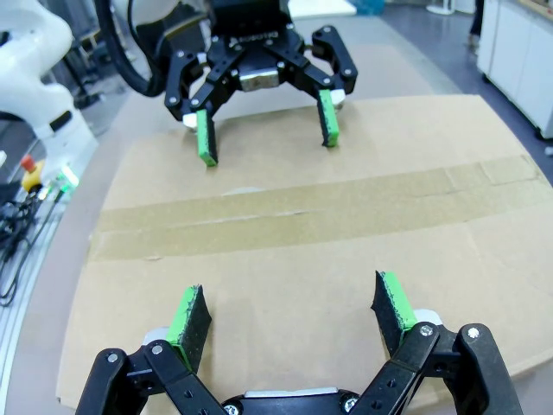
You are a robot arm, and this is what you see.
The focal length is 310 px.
What's the camera's distance to the surface at 437,86?
182 cm.

From the camera, how far is the surface at 88,32?
305 cm.

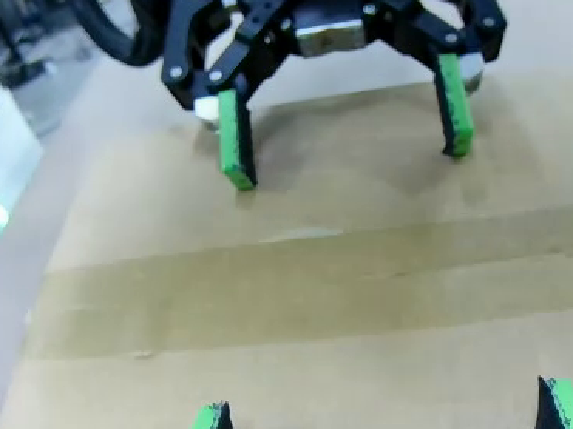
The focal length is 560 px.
What's the camera's distance to the surface at 133,405?
17 cm.

From the camera, how far is the surface at 264,22?
23 cm.

